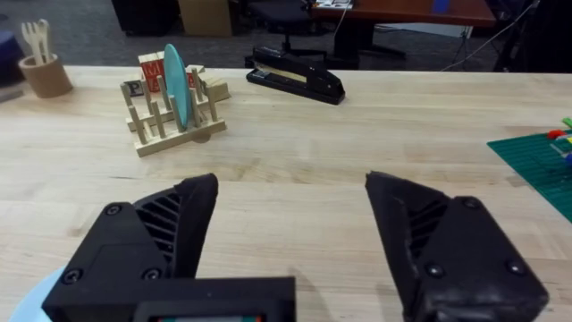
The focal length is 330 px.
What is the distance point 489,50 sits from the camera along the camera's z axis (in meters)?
2.710

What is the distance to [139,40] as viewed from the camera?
9.874 ft

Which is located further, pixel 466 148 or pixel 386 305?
pixel 466 148

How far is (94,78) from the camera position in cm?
62.5

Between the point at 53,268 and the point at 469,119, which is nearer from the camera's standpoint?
the point at 53,268

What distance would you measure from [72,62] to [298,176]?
3.008 metres

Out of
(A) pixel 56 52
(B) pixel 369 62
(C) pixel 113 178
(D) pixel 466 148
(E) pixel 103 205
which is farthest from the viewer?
(A) pixel 56 52

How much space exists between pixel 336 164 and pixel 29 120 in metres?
0.486

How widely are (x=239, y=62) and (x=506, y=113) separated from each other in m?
2.362

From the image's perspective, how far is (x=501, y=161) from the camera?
0.427m

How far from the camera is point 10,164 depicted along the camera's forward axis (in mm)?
436

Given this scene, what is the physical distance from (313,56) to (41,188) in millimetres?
2465

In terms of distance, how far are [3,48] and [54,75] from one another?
0.120 metres

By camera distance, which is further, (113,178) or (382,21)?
(382,21)

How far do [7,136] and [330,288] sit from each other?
51.5 cm

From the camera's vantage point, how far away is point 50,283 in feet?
0.982

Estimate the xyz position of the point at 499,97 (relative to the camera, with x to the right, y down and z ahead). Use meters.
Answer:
(0.353, -0.098, 0.550)

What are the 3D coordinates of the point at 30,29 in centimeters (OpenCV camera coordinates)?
(-44.5, -21.9, 56.1)

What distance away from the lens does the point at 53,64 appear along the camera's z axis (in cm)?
55.2

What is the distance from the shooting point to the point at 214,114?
471 mm

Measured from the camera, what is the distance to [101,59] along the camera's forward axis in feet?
8.893

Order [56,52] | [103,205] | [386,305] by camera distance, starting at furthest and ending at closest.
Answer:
[56,52], [103,205], [386,305]

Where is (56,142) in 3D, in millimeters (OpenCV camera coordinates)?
(-337, -20, 472)
